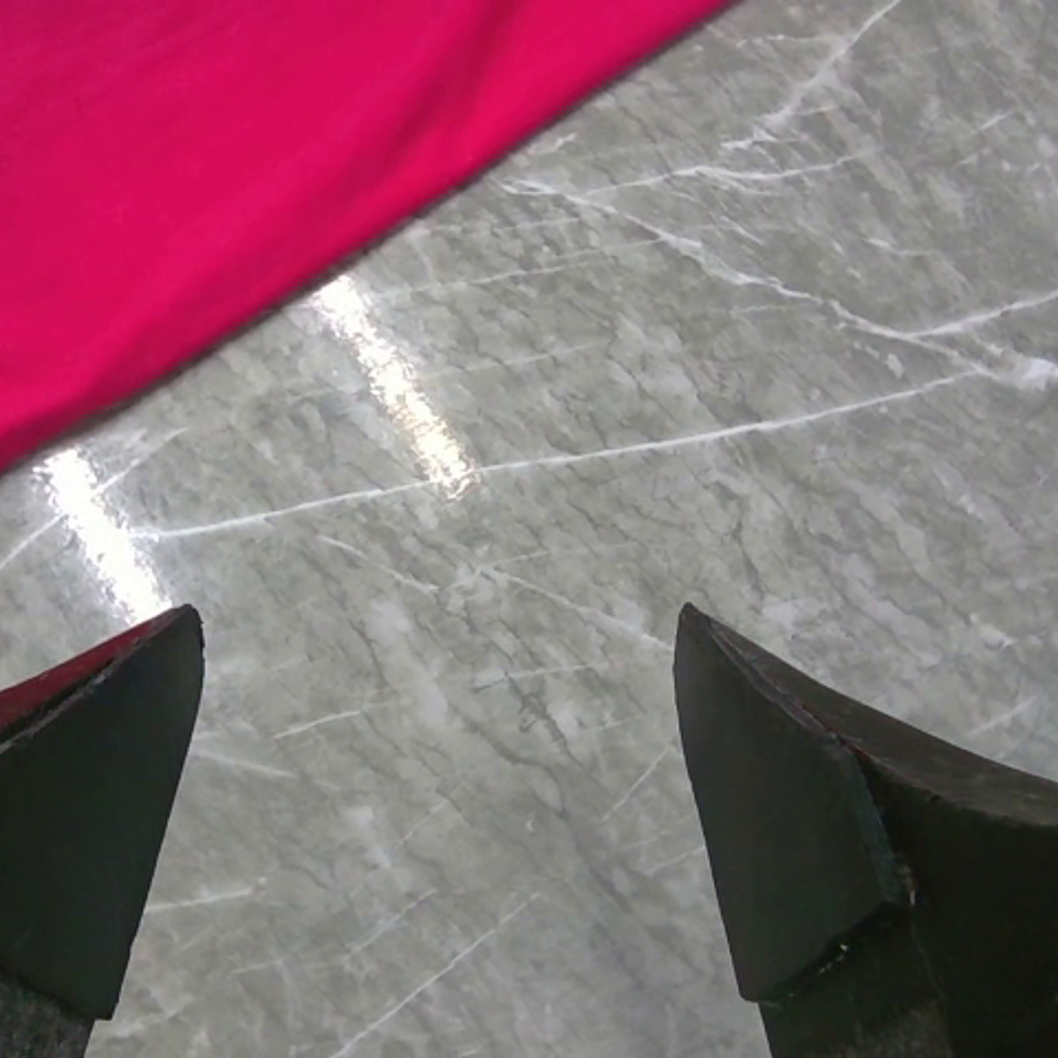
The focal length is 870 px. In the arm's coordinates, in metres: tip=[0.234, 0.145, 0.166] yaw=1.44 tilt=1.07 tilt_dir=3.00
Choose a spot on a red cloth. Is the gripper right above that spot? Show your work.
Red cloth: pixel (14, 203)
Where the gripper would land: (446, 666)
Offset right in the image ~ -0.165 m
Offset up in the image ~ 0.171 m
Image right, in the arm's axes = (cos(yaw), sin(yaw)) = (cos(1.44), sin(1.44)) = (0.130, 0.991)
Image up, in the arm's axes = (-sin(yaw), cos(yaw)) = (-0.991, 0.130)
Move = offset right * image right + offset up * image up = -0.165 * (0.130, 0.991) + 0.171 * (-0.991, 0.130) = (-0.191, -0.141) m
Target = tip + move = (0.234, 0.145) + (-0.191, -0.141) = (0.043, 0.004) m
Length of the move = sqrt((-0.191)**2 + (-0.141)**2) = 0.237 m
Lined up (within 0.02 m)? 0.237 >= 0.02, so no
